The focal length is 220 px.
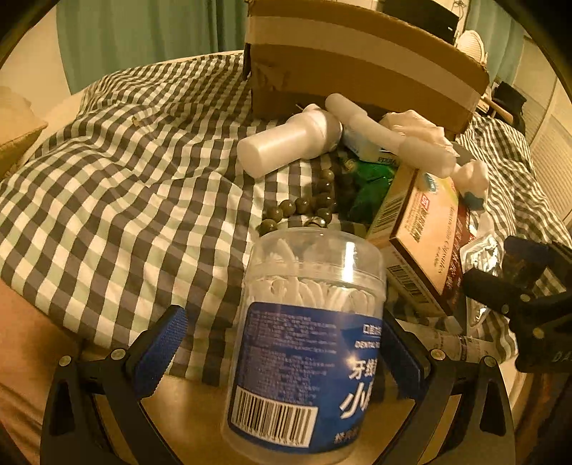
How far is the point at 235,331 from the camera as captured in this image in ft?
0.344

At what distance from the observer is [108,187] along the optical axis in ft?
0.353

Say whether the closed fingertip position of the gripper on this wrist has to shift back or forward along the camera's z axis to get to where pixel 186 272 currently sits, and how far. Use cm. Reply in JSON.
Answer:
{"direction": "back", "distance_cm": 1.9}

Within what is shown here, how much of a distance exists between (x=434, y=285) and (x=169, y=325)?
0.442 feet

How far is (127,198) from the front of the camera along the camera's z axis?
120 mm

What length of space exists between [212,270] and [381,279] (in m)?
0.086

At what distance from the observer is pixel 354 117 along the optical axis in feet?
0.474

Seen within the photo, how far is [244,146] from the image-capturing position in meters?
0.143

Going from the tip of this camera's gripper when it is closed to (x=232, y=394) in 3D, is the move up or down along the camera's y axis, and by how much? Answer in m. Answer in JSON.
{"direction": "down", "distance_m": 0.019}

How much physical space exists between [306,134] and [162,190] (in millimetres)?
119

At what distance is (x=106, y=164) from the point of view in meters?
0.116

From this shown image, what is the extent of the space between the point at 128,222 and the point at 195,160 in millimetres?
94

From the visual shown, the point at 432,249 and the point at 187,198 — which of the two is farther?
the point at 187,198

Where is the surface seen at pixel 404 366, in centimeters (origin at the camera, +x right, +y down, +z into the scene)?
(4.9, 4.7, 6.4)

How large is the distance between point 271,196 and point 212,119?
13.2 cm

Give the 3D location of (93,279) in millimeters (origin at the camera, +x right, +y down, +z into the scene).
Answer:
(-96, 18, 84)

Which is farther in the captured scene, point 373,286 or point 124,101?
point 124,101

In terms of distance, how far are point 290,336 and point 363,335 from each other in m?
0.025

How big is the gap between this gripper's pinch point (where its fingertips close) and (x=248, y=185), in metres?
0.088

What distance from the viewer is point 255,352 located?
2.55 inches

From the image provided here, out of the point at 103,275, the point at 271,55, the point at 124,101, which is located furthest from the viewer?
the point at 124,101

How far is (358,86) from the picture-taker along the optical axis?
161mm

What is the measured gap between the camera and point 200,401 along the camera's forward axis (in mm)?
89

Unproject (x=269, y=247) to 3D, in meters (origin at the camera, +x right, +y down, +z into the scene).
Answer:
(-0.003, 0.001, 0.084)

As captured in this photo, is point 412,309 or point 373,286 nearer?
point 373,286

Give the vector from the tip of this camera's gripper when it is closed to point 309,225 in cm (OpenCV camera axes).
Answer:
(2.1, -4.7, 1.2)

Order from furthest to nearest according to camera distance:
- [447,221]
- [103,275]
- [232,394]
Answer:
[447,221], [103,275], [232,394]
